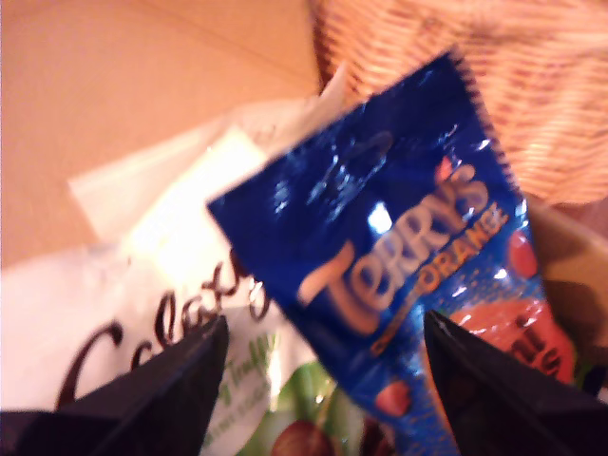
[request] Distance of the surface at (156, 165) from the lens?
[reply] It's 17.0 cm away.
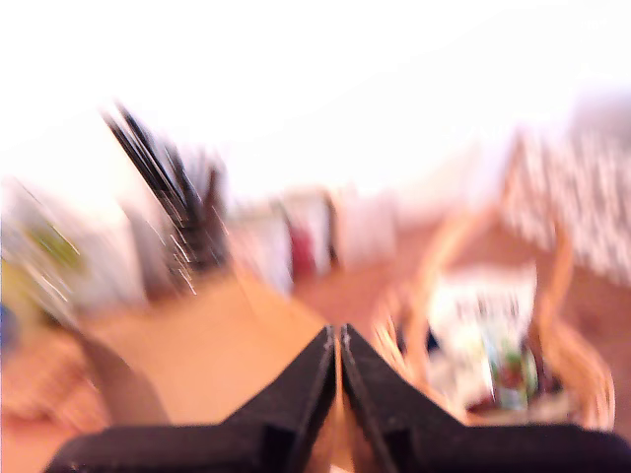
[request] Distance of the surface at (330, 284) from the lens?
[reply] It's 64.9 cm away.
